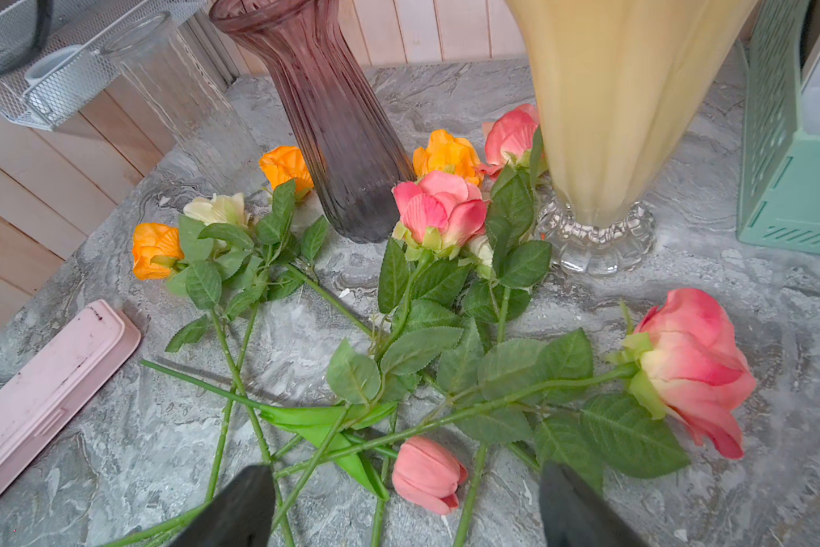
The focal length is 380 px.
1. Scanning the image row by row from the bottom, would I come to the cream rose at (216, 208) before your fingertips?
No.
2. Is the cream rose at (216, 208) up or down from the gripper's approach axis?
Move the gripper down.
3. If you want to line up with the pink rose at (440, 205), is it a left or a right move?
The answer is right.
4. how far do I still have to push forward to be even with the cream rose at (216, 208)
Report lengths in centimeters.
The cream rose at (216, 208) is 36.4 cm ahead.
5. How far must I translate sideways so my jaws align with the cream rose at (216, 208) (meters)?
0.230 m to the left, approximately.
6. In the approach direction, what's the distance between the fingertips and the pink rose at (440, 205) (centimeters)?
Estimated 21.1 cm.
